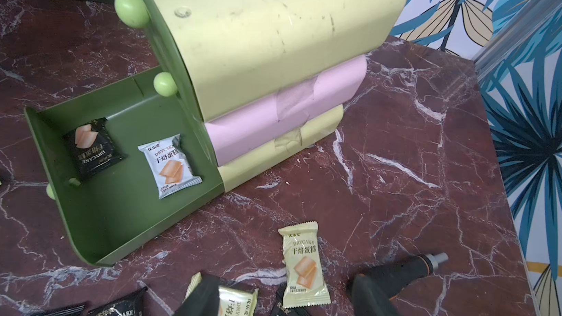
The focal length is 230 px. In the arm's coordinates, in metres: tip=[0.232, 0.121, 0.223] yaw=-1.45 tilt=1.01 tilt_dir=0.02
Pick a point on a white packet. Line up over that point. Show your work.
White packet: pixel (170, 165)
Spot straight below the gripper: (258, 298)
Gap right in the image ≈ -0.127 m
Gap up in the image ≈ 0.140 m
Image right, in the arm's axes = (cos(yaw), sin(yaw)) = (cos(-1.45), sin(-1.45)) = (0.121, -0.993)
Image up, in the arm's axes = (-sin(yaw), cos(yaw)) = (0.993, 0.121)
Move = gap right × image right + gap up × image up = -0.127 × (0.121, -0.993) + 0.140 × (0.993, 0.121) = (0.124, 0.143) m
Target = tip + move = (0.232, 0.121) + (0.124, 0.143) = (0.356, 0.264) m
Length of the move = √(0.124² + 0.143²) = 0.189 m
Already lined up (within 0.02 m)? 0.189 ≥ 0.02, so no
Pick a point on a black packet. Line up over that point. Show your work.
Black packet: pixel (92, 152)
Spot straight below the gripper: (258, 298)
Gap right in the image ≈ -0.229 m
Gap up in the image ≈ 0.151 m
Image right, in the arm's axes = (cos(yaw), sin(yaw)) = (cos(-1.45), sin(-1.45)) = (0.121, -0.993)
Image up, in the arm's axes = (-sin(yaw), cos(yaw)) = (0.993, 0.121)
Move = gap right × image right + gap up × image up = -0.229 × (0.121, -0.993) + 0.151 × (0.993, 0.121) = (0.122, 0.246) m
Target = tip + move = (0.232, 0.121) + (0.122, 0.246) = (0.354, 0.367) m
Length of the move = √(0.122² + 0.246²) = 0.275 m
Already lined up (within 0.02 m)? 0.275 ≥ 0.02, so no
